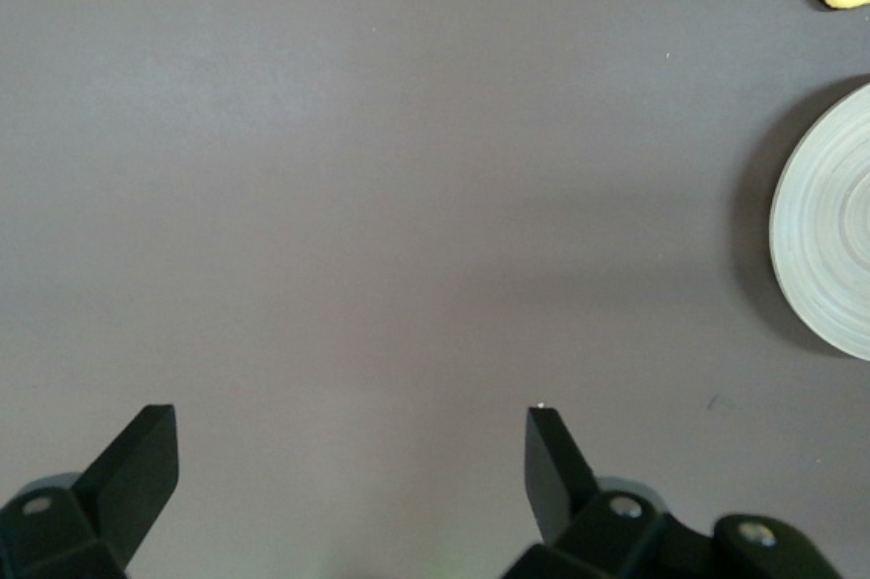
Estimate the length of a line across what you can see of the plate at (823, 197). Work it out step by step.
Actual size ≈ 22.6 cm
Edge pixels: (821, 116), (821, 336)
Size in the image = 336 - 116 = 220 px
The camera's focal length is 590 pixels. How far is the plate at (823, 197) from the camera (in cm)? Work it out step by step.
Distance from the camera = focal length × actual size / size in the image = 590 × 22.6 / 220 = 60.6 cm
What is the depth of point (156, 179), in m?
0.631
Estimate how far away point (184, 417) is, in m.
0.670
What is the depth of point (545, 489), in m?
0.132
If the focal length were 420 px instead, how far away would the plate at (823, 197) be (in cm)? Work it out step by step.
Distance from the camera = focal length × actual size / size in the image = 420 × 22.6 / 220 = 43.1 cm
